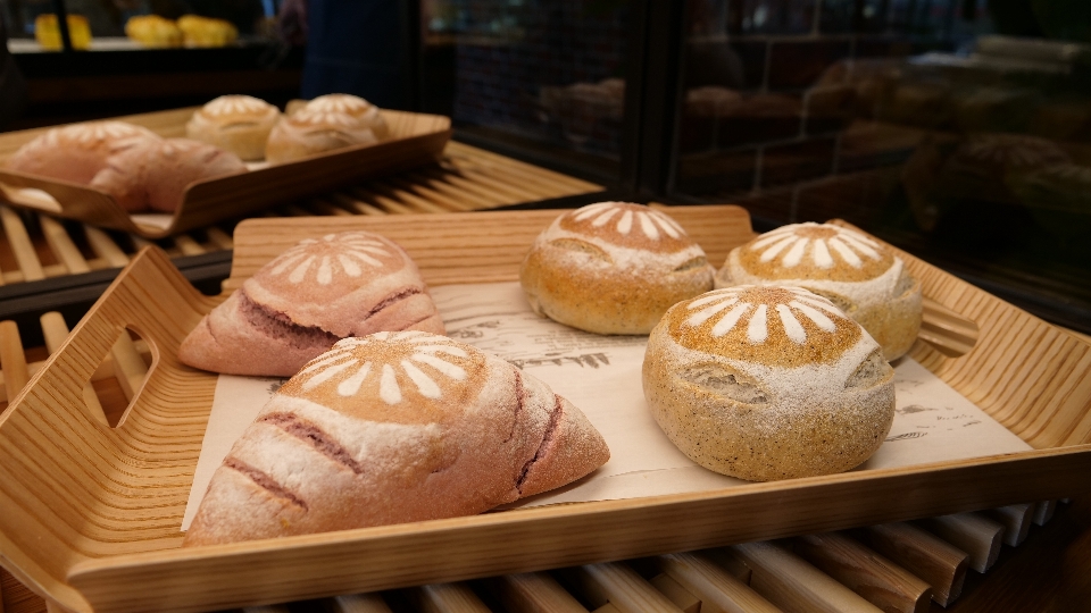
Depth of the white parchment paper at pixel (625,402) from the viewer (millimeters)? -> 469 mm
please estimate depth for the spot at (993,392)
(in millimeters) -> 477 mm
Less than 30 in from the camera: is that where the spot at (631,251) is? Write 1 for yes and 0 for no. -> 1
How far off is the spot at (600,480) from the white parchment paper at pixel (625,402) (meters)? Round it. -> 0.07 m
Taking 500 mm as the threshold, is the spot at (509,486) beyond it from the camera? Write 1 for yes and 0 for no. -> 0
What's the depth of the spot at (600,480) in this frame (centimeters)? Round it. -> 41 cm
